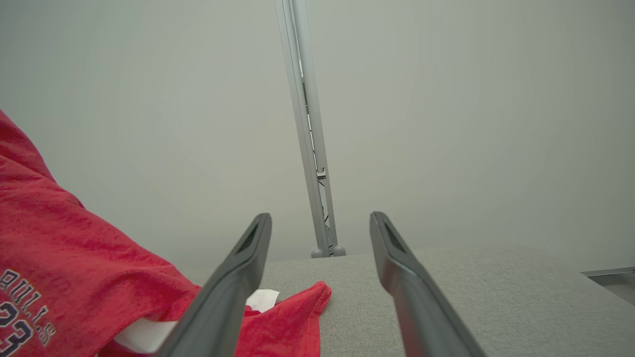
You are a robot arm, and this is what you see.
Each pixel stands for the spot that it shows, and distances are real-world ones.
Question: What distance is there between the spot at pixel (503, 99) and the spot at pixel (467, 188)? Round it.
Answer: 24 centimetres.

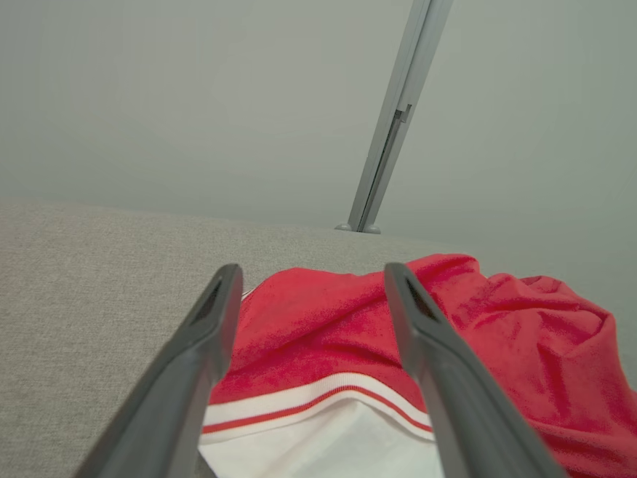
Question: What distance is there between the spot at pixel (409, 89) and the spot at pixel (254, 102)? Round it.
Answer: 28 centimetres.

